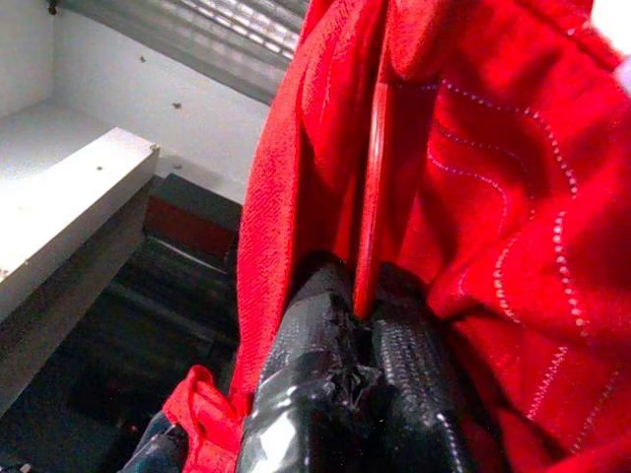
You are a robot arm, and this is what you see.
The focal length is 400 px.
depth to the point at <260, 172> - 9.6cm.
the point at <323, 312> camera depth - 6.4cm.
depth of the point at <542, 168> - 7.6cm.
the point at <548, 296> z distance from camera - 6.3cm.
